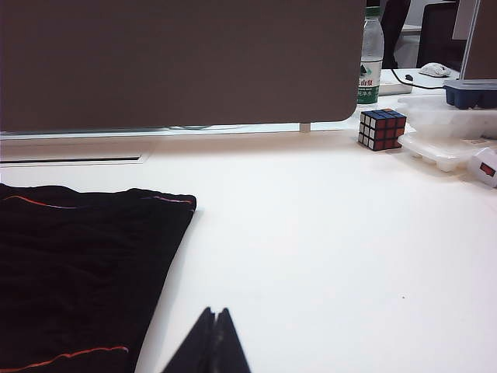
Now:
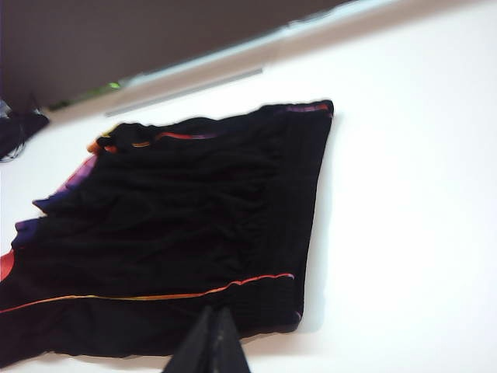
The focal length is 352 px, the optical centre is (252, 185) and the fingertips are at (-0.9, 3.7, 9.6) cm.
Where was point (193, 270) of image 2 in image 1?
[16, 342]
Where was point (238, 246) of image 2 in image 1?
[75, 320]
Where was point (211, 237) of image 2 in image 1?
[46, 308]
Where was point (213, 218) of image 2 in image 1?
[53, 289]
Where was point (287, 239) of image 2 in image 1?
[129, 315]
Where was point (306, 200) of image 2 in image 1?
[155, 281]
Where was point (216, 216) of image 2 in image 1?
[57, 287]
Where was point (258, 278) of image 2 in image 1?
[90, 350]
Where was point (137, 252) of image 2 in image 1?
out of view
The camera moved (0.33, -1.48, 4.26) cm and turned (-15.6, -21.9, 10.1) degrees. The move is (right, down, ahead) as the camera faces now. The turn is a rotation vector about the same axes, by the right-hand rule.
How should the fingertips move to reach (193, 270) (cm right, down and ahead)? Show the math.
Same point in image 1: (16, 342)
Lens distortion: small
With the camera's turn undone = (16, 342) rotated by (15.6, 21.9, -10.1) degrees = (204, 243)
Shift in y = 243 - 270 = -27 px
Pixels from centre = 243 - 185 = 58 px
Depth = (focal length * move down - pixels from centre * move ahead) / shift = (352 * (-1.48) - 58 * 4.26) / (-27) = (-520.96 - 247.08) / (-27) = -768.04 / (-27) = 28.4 cm
Right of the camera = (x - centre x) * depth / focal length = (193 - 252) * 28.4 / 352 = -4.8 cm
Down from the camera = (y - centre y) * depth / focal length = (270 - 185) * 28.4 / 352 = 6.9 cm
From the fingertips = (right, down, depth) - fingertips = (-4.8, 6.9, 28.4) - (-0.9, 3.7, 9.6) = (-3.9, 3.2, 18.8) cm
Would closing now pinch that exact spot? no
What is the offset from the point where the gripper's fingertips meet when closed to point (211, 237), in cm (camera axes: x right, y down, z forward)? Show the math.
Same point in image 1: (46, 308)
Lens distortion: small
With the camera's turn undone = (46, 308) rotated by (15.6, 21.9, -10.1) degrees = (218, 216)
Shift in y = 216 - 237 = -21 px
Pixels from centre = 216 - 185 = 31 px
Depth = (focal length * move down - pixels from centre * move ahead) / shift = (352 * (-1.48) - 31 * 4.26) / (-21) = (-520.96 - 132.06) / (-21) = -653.02 / (-21) = 31.1 cm
Right of the camera = (x - centre x) * depth / focal length = (211 - 252) * 31.1 / 352 = -3.6 cm
Down from the camera = (y - centre y) * depth / focal length = (237 - 185) * 31.1 / 352 = 4.6 cm
From the fingertips = (right, down, depth) - fingertips = (-3.6, 4.6, 31.1) - (-0.9, 3.7, 9.6) = (-2.7, 0.9, 21.5) cm
Would closing now pinch that exact spot? no
